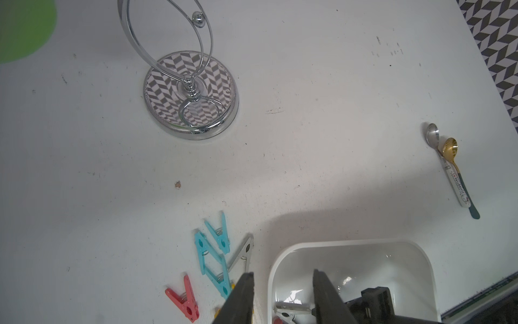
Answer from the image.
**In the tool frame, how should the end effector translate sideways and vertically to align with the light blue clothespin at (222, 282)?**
Left: 3 inches; down: 7 inches

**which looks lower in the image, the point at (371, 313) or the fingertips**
The point at (371, 313)

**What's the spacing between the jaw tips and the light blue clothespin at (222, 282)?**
About 8 inches

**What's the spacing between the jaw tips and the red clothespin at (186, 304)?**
About 9 inches

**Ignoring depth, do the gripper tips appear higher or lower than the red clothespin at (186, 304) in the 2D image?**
Higher

